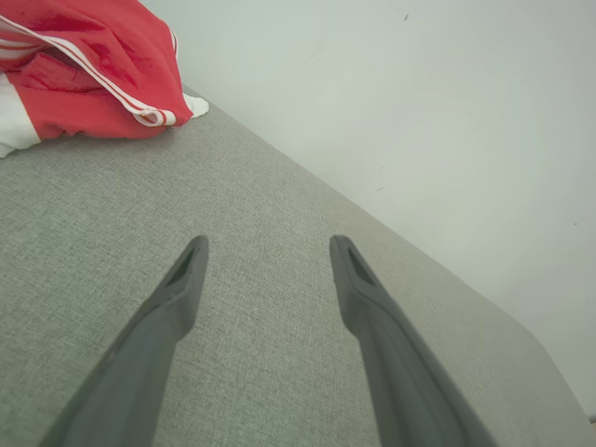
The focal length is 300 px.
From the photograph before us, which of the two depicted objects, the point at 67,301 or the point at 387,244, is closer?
the point at 67,301

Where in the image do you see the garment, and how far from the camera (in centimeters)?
[54,68], 18.4 centimeters

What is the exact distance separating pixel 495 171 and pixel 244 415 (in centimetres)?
67.6

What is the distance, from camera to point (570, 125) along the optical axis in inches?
23.23

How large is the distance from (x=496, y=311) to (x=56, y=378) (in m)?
0.63

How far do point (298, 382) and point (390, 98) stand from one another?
534 millimetres

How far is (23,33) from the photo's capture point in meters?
0.17

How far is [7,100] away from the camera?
0.530 ft

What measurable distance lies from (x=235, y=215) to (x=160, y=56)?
14.3 cm

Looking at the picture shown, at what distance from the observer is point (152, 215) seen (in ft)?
0.68

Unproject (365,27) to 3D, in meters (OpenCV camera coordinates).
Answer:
(0.111, -0.325, 0.520)

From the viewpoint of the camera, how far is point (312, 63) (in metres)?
0.55

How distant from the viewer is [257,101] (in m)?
0.58

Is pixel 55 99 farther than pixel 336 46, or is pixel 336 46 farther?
pixel 336 46

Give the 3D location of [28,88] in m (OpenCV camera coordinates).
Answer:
(-0.172, -0.088, 0.173)

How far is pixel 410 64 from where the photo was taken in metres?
0.55

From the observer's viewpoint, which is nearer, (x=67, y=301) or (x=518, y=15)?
(x=67, y=301)

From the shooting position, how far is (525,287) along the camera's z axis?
2.628 feet
